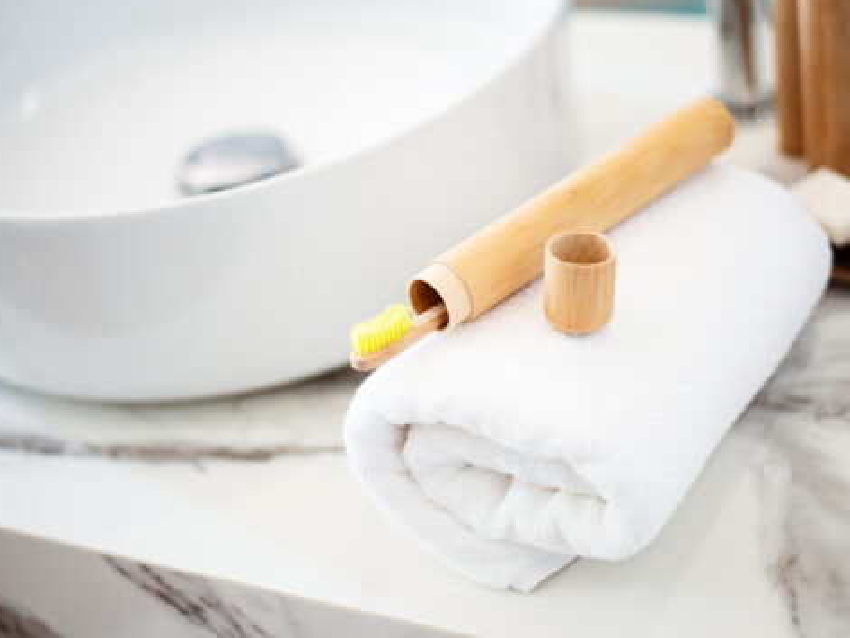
(1) Which of the metal fixture seen at (234, 162) and the small bamboo cup is the camera farther from?
Solution: The metal fixture.
(2) What's the real length of the metal fixture seen at (234, 162), longest dimension?
Solution: 6.4 cm.
(3) What's the real length of the small bamboo cup, longest dimension?
Solution: 4.3 cm.
(4) Hey, how wide's the small bamboo cup?
Solution: 3.0 cm.
(5) What's the grasp width for the rolled white towel?
Solution: 11.4 cm.
